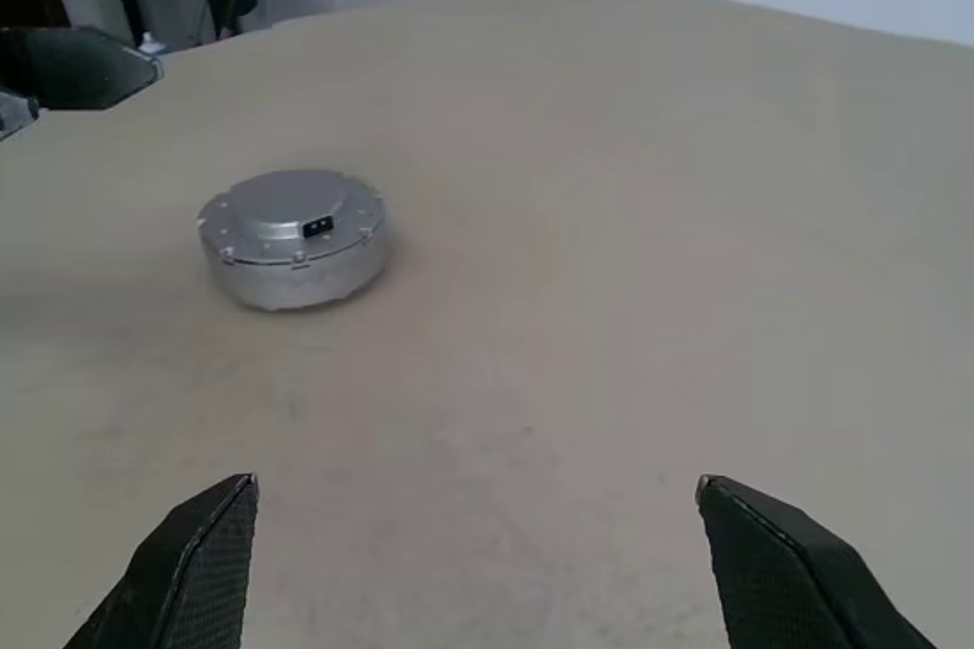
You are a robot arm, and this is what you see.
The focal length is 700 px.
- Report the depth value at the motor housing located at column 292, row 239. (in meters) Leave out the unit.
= 0.323
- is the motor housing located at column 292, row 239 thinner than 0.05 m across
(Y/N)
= N.
